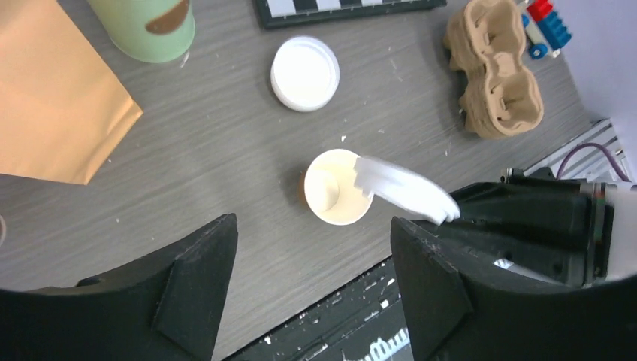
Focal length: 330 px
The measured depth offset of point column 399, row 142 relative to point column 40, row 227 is 0.149m.
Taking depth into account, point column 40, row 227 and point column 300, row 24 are 0.413m apart.
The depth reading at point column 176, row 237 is 0.409m.
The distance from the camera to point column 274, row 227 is 0.447m.
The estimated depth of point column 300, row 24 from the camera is 0.461m.
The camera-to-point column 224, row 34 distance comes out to 0.442m.
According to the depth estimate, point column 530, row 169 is 0.597m from the camera.
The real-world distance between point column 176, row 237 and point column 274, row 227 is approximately 0.125m.
